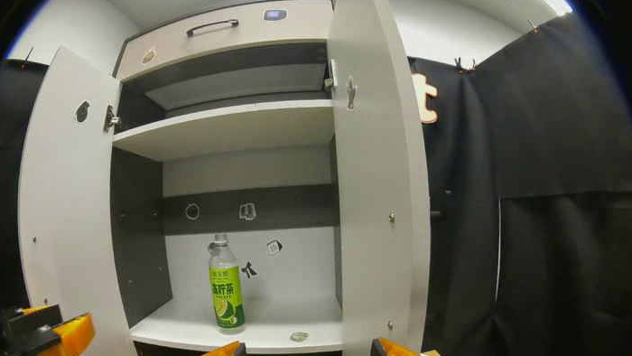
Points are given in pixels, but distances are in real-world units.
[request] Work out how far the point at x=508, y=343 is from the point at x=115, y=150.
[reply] 58.4 inches
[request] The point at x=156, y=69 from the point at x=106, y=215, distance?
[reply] 14.5 inches
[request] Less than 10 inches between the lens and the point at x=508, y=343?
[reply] No
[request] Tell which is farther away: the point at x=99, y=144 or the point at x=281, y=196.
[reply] The point at x=281, y=196
